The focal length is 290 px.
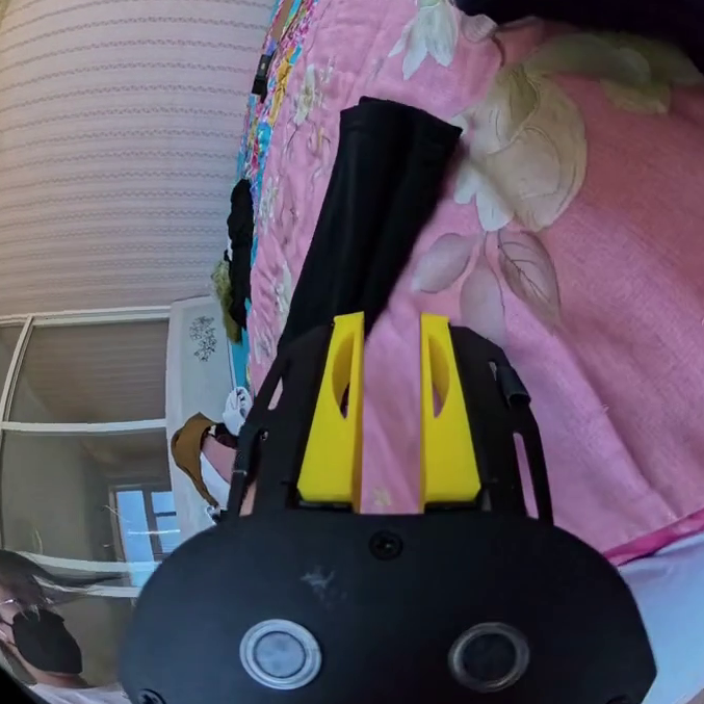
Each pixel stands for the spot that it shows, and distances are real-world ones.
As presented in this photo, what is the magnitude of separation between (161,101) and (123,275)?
130.4 cm

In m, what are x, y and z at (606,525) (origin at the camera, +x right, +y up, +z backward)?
(0.118, -0.090, -0.094)

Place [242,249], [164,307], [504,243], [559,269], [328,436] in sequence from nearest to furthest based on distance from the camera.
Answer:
[328,436]
[559,269]
[504,243]
[242,249]
[164,307]

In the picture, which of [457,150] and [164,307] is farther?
[164,307]

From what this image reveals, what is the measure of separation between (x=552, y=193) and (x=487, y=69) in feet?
0.305

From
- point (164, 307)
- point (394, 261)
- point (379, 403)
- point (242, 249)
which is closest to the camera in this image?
point (394, 261)

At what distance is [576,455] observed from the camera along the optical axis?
10.7cm

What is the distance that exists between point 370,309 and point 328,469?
0.564ft

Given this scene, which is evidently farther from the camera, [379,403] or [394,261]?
[379,403]

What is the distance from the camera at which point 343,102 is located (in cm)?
26.9

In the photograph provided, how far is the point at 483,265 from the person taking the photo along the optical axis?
0.461 ft

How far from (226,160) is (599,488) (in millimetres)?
2202

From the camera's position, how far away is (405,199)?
17.3cm

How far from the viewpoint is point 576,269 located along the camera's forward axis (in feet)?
0.310

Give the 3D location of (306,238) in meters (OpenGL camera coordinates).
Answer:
(-0.067, 0.158, -0.392)

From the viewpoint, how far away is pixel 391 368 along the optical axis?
0.222 metres

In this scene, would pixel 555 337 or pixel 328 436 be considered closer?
pixel 328 436

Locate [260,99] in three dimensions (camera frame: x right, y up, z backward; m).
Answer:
(-0.398, 0.975, -0.858)

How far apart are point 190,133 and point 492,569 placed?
7.133 feet

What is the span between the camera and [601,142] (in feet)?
0.220

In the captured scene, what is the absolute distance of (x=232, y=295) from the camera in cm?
128.9

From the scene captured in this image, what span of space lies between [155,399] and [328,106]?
8.663 ft

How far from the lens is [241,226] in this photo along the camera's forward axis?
104.4cm
